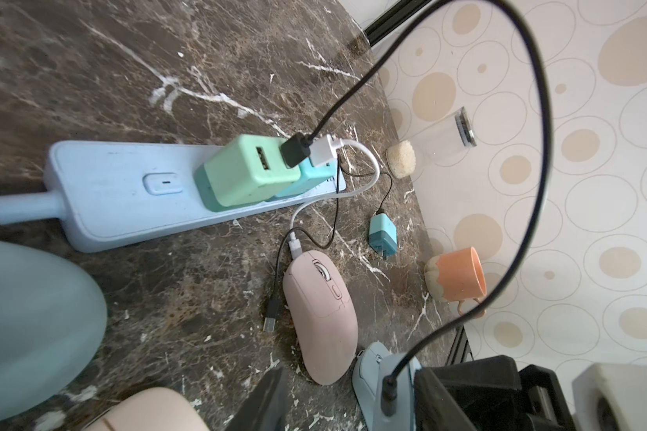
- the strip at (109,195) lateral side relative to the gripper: Left
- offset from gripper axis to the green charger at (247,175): Left by 5 cm, then up by 5 cm
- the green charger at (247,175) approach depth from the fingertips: 7 cm
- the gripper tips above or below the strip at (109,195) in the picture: Below
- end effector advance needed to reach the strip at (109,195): 5 cm
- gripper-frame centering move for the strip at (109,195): Left by 11 cm, then up by 5 cm
